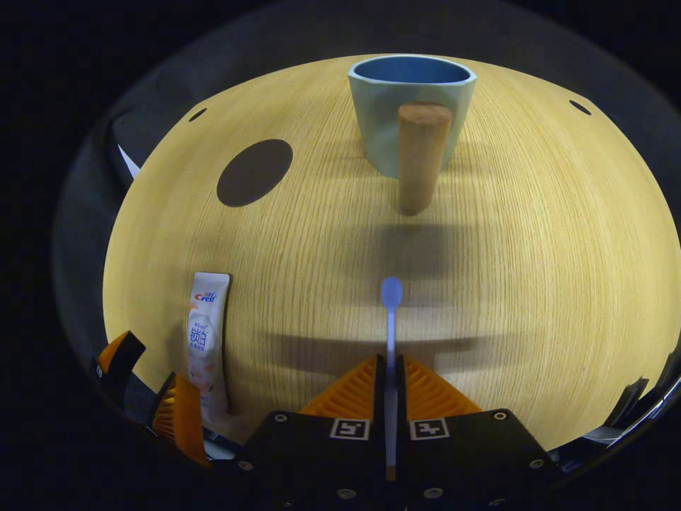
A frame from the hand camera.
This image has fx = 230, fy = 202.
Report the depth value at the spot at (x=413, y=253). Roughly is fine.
15 cm.
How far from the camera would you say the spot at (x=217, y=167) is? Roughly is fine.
23 cm.
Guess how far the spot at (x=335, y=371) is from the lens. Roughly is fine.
14 cm.
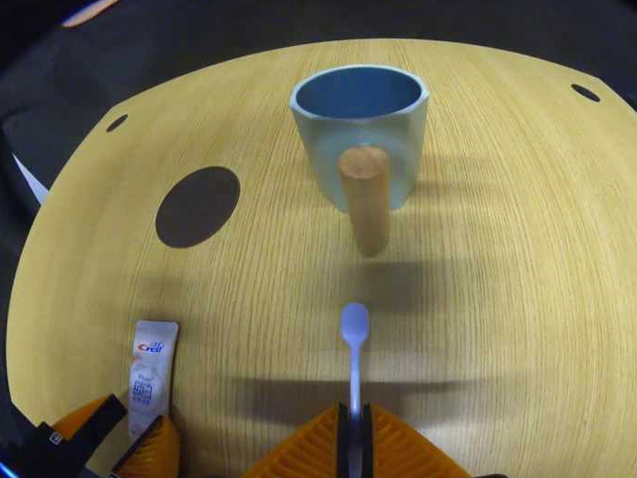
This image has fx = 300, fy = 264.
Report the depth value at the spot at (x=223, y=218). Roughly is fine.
24 cm.
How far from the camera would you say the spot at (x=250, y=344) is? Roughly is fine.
18 cm.
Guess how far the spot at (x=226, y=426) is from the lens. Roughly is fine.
16 cm.
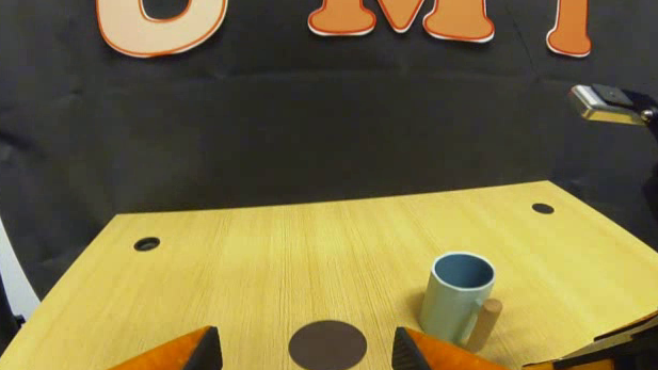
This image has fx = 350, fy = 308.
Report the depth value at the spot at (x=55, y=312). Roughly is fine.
38 cm.
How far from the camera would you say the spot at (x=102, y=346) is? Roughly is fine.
35 cm.
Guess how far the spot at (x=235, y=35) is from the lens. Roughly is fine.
55 cm.
